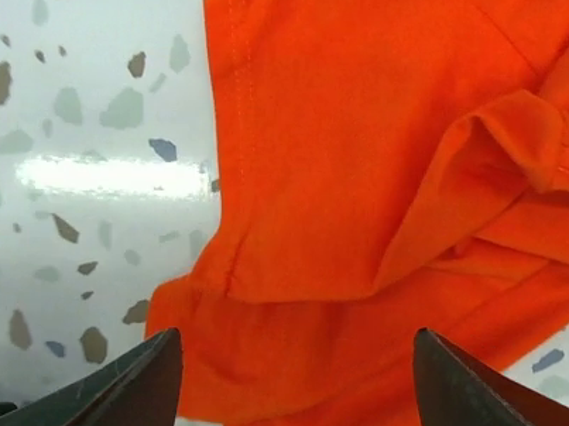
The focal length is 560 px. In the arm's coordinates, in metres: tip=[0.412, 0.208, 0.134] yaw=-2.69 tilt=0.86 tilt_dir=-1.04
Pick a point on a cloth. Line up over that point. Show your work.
Cloth: at (479, 124)
Where the gripper would land: (319, 315)
Error right in the image ~ 0.060 m
Error up in the image ~ 0.071 m
Image right, in the arm's axes = (cos(yaw), sin(yaw)) = (cos(-2.69), sin(-2.69)) = (-0.900, -0.436)
Image up, in the arm's axes = (-sin(yaw), cos(yaw)) = (0.436, -0.900)
Move = error right * image right + error up * image up = 0.060 * (-0.900, -0.436) + 0.071 * (0.436, -0.900) = (-0.023, -0.090) m
Goal = tip + move = (0.412, 0.208) + (-0.023, -0.090) = (0.389, 0.118) m
Distance to move = sqrt((-0.023)**2 + (-0.090)**2) = 0.093 m
Lined up already (within 0.02 m)? 0.093 >= 0.02, so no
